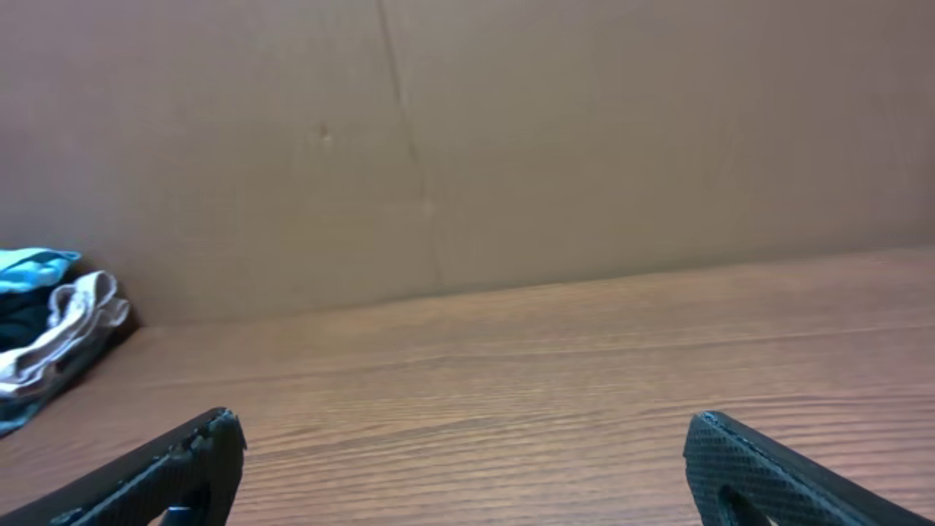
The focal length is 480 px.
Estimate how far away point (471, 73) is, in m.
0.55
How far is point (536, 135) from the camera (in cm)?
57.1
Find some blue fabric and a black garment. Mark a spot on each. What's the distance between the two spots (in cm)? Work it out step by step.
Blue fabric: pixel (34, 268), depth ≈ 60.8 cm
Black garment: pixel (24, 307), depth ≈ 58.9 cm
Difference across the image ≈ 4.9 cm
Depth difference = 60.8 - 58.9 = 1.9 cm
Total distance = √(difference across the image² + depth difference²) = √(4.9² + 1.9²) = 5.3 cm
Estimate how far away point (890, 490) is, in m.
0.29
